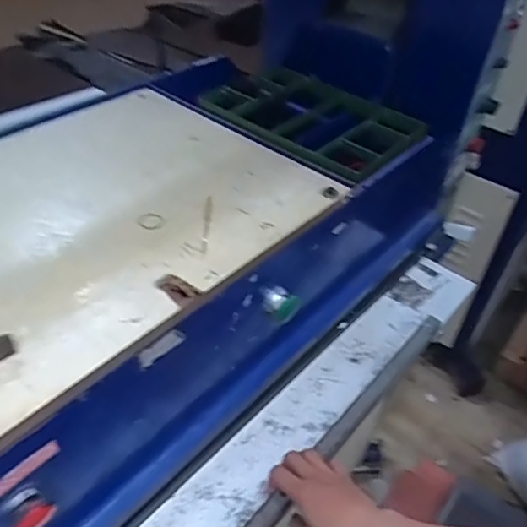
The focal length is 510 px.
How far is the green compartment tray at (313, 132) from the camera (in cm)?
83.5
